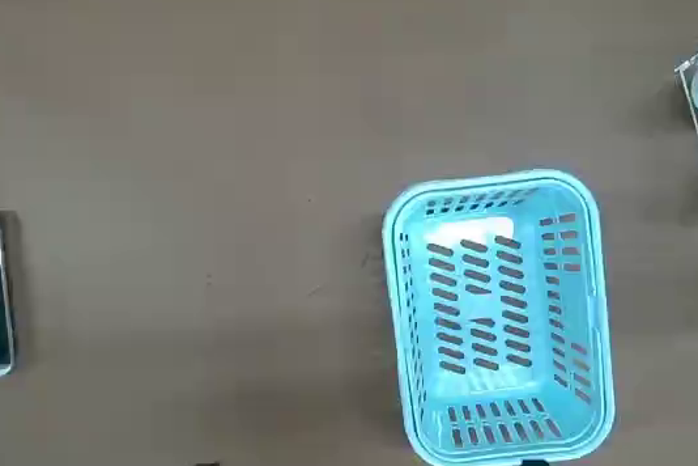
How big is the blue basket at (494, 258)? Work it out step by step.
Actual size: about 26.9 cm
Edge pixels: (485, 176), (515, 464)
Apparent size = sqrt((515 - 485)^2 + (464 - 176)^2) = 290 px
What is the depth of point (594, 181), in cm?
61.3
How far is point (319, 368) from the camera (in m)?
0.633
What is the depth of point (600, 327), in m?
0.468
